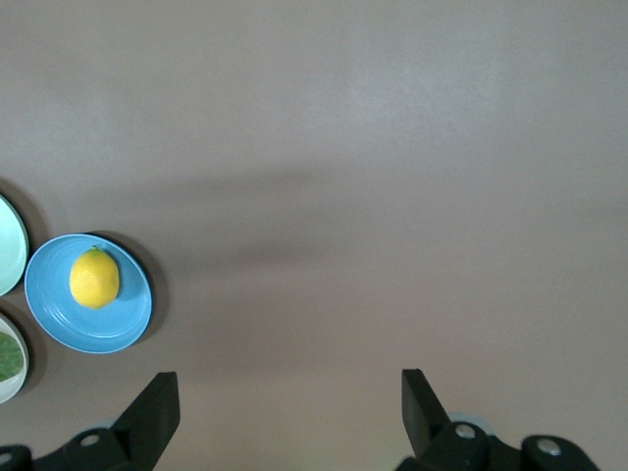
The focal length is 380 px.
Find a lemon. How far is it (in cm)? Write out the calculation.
Position in the image: (94, 277)
Edges: (75, 261), (113, 299)
Span in pixels = √((113 − 75)² + (299 − 261)²) = 54 px
True span ≈ 7.5 cm
Distance from the camera = focal length × true span / span in pixels = 380 × 7.5 / 54 = 52.8 cm
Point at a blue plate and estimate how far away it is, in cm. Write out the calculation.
Position in the image: (108, 329)
Edges: (28, 264), (148, 323)
Span in pixels = √((148 − 28)² + (323 − 264)²) = 134 px
True span ≈ 19.8 cm
Distance from the camera = focal length × true span / span in pixels = 380 × 19.8 / 134 = 56.1 cm
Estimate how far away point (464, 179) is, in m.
0.535
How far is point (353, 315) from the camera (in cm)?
59.6
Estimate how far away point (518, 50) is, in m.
0.491
